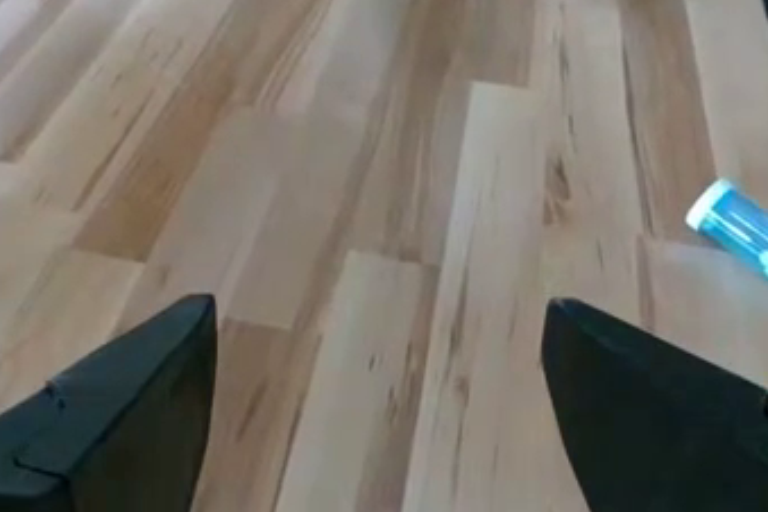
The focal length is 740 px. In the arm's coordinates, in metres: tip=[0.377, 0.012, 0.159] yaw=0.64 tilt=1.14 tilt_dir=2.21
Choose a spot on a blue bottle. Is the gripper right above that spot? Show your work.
Blue bottle: pixel (728, 220)
Where the gripper would land: below the image
Gap right in the image ≈ 0.172 m
Gap up in the image ≈ 0.167 m
Image right, in the arm's axes = (cos(yaw), sin(yaw)) = (cos(0.64), sin(0.64)) = (0.802, 0.597)
Image up, in the arm's axes = (-sin(yaw), cos(yaw)) = (-0.597, 0.802)
Move = gap right * image right + gap up * image up = 0.172 * (0.802, 0.597) + 0.167 * (-0.597, 0.802) = (0.038, 0.237) m
New position = tip + move = (0.377, 0.012) + (0.038, 0.237) = (0.415, 0.249) m
Length of the move = sqrt(0.038^2 + 0.237^2) = 0.240 m
Lined up (within 0.02 m)? 0.240 >= 0.02, so no
